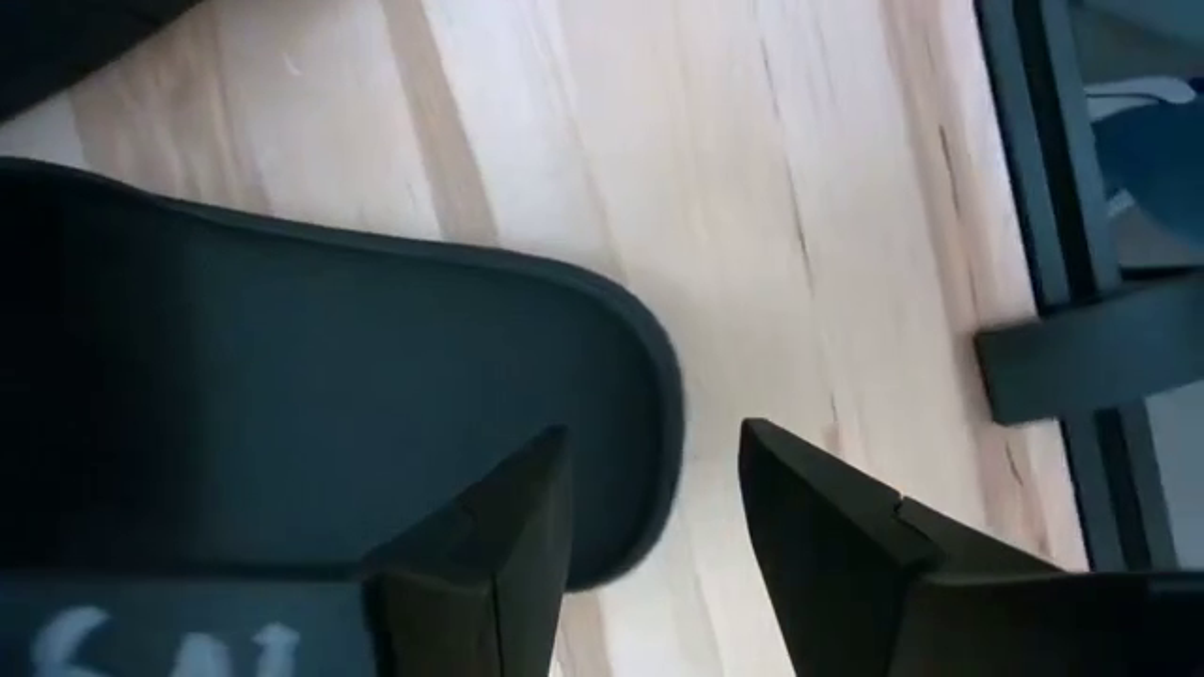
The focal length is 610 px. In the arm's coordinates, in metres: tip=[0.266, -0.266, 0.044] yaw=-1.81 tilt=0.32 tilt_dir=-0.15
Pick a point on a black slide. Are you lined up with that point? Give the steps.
Black slide: at (277, 377)
Spot straight below the gripper: (650, 409)
Gap right in the picture ≈ -0.104 m
Gap up in the picture ≈ 0.009 m
Picture right, in the arm's axes = (cos(yaw), sin(yaw)) = (cos(-1.81), sin(-1.81)) = (-0.237, -0.972)
Picture up, in the arm's axes = (-sin(yaw), cos(yaw)) = (0.972, -0.237)
Move = gap right × picture right + gap up × picture up = -0.104 × (-0.237, -0.972) + 0.009 × (0.972, -0.237) = (0.033, 0.099) m
Target = tip + move = (0.266, -0.266) + (0.033, 0.099) = (0.299, -0.167) m
Length of the move = √(0.033² + 0.099²) = 0.104 m
Lined up (within 0.02 m)? 0.104 ≥ 0.02, so no
